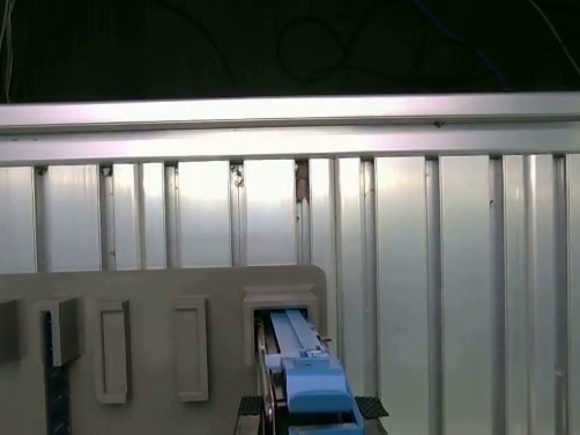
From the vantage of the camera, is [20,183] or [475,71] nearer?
[20,183]

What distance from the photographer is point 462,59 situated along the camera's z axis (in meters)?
1.142

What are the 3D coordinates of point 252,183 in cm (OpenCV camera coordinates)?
(-2.3, -2.1, 28.2)

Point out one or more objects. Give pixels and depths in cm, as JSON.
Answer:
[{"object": "disk", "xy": [315, 408], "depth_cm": 13.9}]

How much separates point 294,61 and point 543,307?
0.956m

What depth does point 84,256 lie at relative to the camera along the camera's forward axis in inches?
10.84

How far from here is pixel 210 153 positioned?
281mm

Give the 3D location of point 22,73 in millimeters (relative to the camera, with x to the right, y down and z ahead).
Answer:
(-653, -351, 1111)

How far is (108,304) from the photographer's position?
0.258 metres

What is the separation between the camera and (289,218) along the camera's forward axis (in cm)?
28.1

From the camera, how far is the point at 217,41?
1122 mm

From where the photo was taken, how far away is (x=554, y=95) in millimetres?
288

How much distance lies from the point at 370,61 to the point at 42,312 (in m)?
1.040

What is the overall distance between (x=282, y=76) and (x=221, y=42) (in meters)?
0.170

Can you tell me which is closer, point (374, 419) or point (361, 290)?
point (374, 419)

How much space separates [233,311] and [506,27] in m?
1.169

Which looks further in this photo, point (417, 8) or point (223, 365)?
point (417, 8)

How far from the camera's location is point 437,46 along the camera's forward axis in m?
1.140
